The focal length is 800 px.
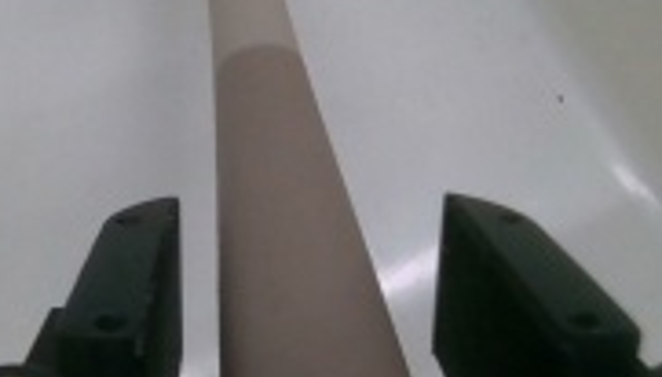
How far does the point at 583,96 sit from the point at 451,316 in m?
0.139

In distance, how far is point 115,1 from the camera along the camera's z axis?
202 millimetres

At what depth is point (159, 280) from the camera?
8.5 cm

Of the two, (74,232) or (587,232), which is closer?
(74,232)

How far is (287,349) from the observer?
79 mm

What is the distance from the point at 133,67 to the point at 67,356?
0.446ft

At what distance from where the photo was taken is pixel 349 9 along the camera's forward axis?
215mm

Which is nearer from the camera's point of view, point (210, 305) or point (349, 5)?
point (210, 305)

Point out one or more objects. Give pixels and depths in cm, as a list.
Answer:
- spoon [287, 254]: 8.5 cm

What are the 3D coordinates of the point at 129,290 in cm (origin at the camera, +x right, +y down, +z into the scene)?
(-2.0, 1.0, 7.8)

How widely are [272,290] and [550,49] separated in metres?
0.159

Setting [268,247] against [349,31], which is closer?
[268,247]

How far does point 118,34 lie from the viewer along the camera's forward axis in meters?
0.198

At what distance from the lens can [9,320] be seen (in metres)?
0.163

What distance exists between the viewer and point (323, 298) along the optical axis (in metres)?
0.082

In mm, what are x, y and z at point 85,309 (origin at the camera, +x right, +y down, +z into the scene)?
(-24, 12, 74)

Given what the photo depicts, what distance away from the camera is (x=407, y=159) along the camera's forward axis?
19.9 cm
